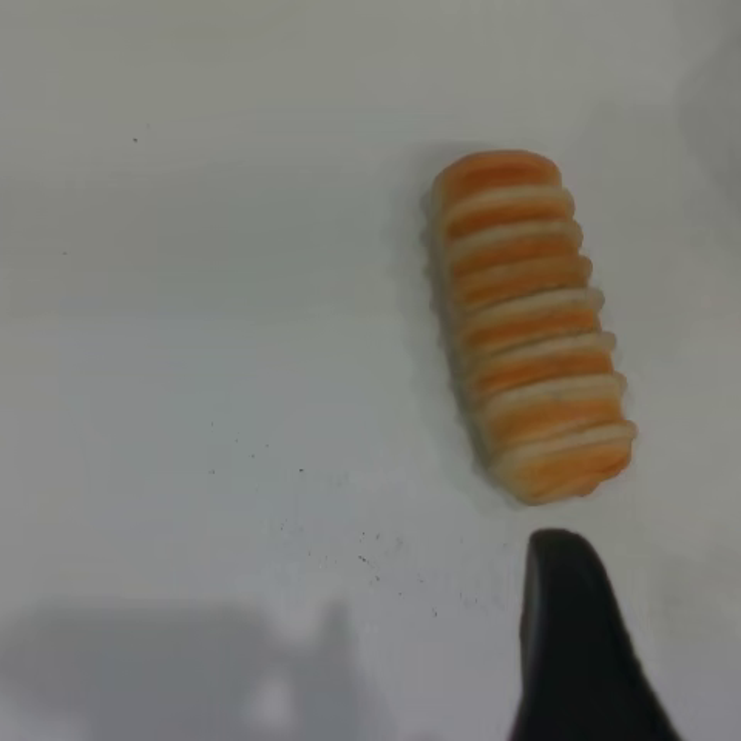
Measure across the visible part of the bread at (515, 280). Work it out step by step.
Actual size ≈ 12.1 cm
Edge pixels: (482, 153), (571, 495)
Apparent size = √((571 − 482)² + (495 − 153)²) = 353 px
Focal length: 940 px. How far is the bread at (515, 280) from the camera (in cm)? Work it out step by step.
Distance from the camera = focal length × actual size ÷ apparent size = 940 × 12.1 ÷ 353 = 32.2 cm
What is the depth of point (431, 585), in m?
0.330
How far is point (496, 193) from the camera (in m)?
0.320
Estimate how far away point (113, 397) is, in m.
0.330
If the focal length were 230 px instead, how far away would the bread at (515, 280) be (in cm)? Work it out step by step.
Distance from the camera = focal length × actual size ÷ apparent size = 230 × 12.1 ÷ 353 = 7.9 cm
